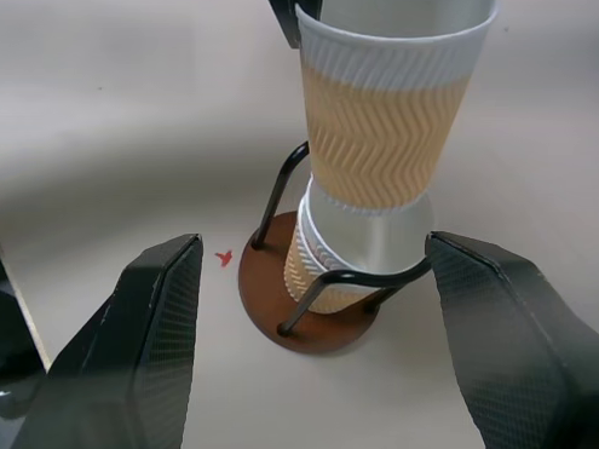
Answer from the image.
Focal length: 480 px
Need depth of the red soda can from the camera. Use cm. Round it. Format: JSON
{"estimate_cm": null}
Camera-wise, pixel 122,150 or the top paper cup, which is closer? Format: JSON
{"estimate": "top paper cup"}
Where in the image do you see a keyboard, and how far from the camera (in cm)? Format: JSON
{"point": null, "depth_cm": null}
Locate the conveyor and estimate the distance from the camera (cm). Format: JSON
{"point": null, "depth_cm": null}
